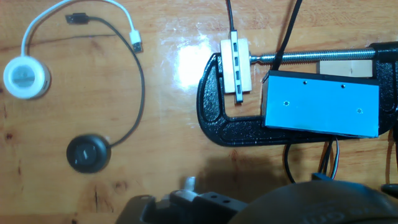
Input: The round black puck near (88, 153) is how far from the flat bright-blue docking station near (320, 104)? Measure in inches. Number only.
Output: 13.0
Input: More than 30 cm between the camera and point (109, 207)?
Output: Yes
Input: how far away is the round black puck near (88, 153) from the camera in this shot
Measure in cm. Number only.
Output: 40.9
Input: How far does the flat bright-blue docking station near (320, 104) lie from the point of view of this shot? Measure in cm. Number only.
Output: 37.5
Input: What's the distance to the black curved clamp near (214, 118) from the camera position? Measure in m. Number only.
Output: 0.415
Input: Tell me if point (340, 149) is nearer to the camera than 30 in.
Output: Yes
